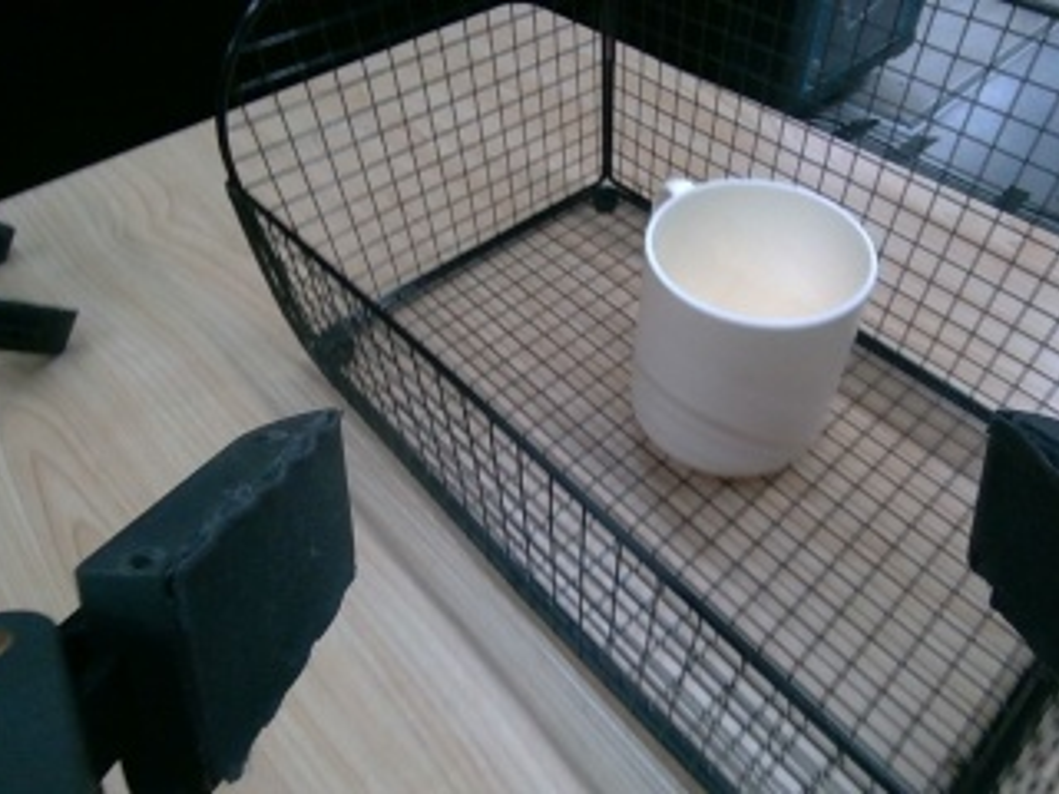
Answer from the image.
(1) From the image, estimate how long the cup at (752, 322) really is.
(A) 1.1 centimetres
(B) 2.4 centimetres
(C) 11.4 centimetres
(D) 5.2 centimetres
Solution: C
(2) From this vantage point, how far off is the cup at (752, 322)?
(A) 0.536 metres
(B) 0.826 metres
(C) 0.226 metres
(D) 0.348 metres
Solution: C
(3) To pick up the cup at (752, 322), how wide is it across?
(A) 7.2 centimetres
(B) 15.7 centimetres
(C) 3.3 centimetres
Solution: A
